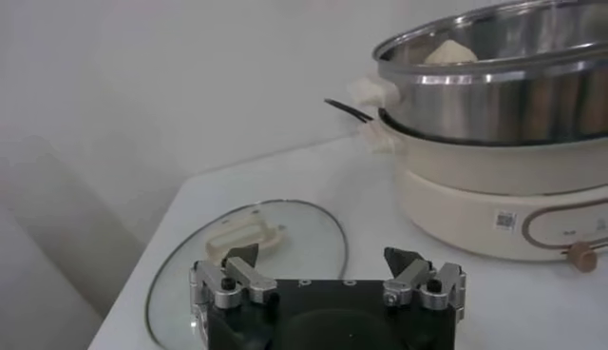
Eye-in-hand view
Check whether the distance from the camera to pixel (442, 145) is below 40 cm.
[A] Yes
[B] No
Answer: A
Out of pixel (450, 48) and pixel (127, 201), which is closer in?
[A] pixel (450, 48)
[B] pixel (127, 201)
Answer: A
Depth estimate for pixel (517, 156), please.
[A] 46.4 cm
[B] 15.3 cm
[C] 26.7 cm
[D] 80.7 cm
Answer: C
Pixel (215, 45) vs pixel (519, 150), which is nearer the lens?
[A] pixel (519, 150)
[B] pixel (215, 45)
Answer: A
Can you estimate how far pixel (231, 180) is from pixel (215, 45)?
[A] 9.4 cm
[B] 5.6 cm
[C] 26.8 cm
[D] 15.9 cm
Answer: C
